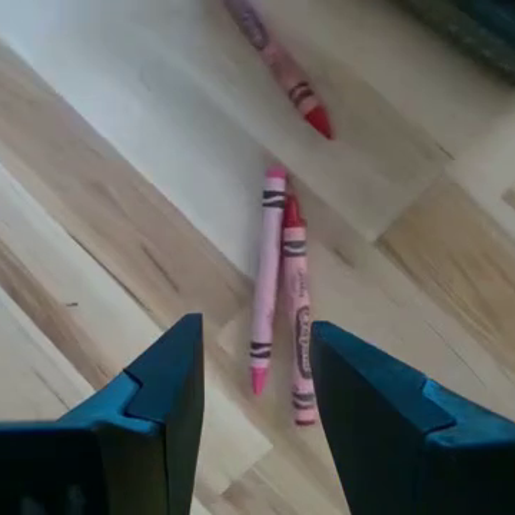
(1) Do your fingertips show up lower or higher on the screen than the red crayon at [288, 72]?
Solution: Lower
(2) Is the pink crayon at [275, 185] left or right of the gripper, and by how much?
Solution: Right 0.4 in
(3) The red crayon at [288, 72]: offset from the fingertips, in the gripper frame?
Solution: Right 0.6 in, up 2.4 in, forward 4.1 in
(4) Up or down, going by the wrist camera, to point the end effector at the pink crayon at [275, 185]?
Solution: Up
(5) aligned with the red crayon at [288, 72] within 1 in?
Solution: No
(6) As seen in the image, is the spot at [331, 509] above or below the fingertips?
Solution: Below
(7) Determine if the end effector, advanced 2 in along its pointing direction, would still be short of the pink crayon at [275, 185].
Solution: Yes
